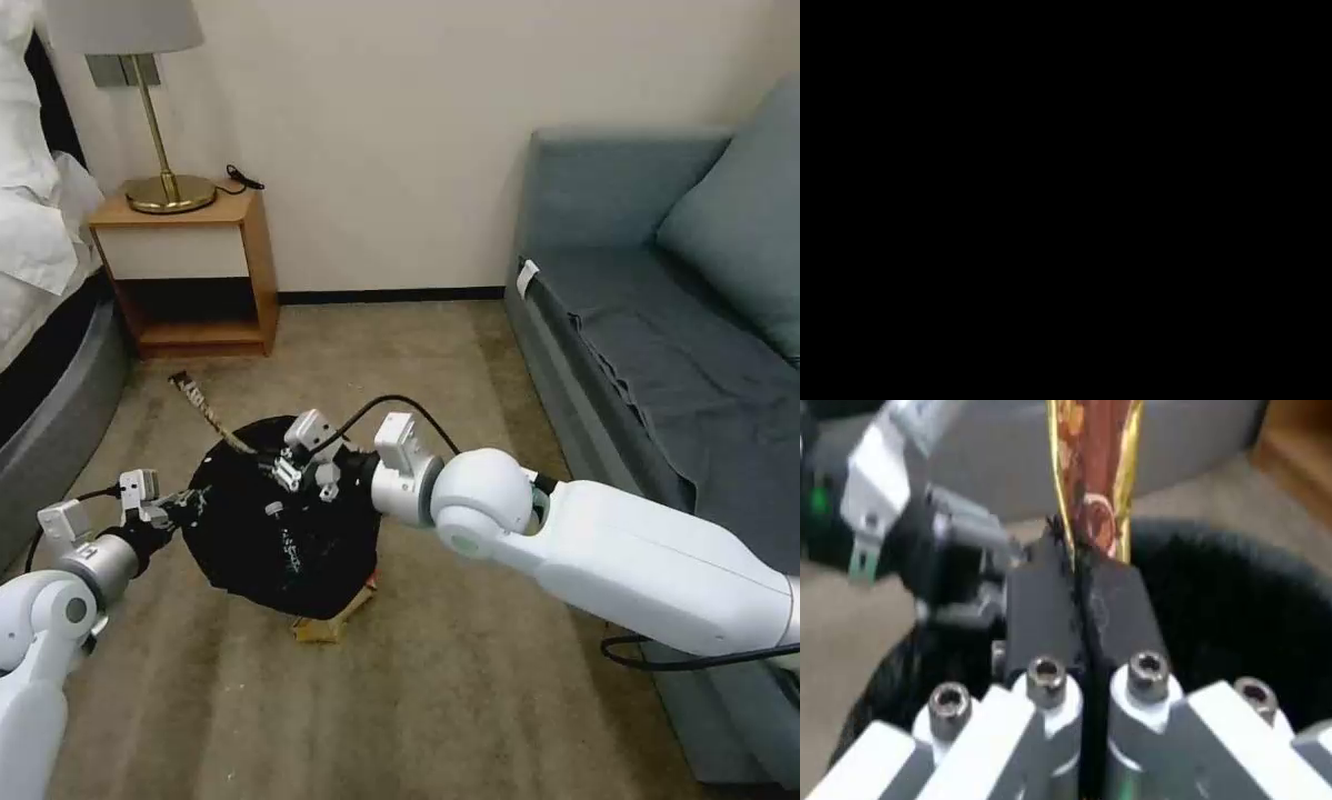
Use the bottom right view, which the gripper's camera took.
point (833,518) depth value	21.8 cm
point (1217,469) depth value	110.7 cm
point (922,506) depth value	23.6 cm
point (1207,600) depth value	27.3 cm
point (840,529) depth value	22.0 cm
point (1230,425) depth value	106.6 cm
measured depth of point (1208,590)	27.0 cm
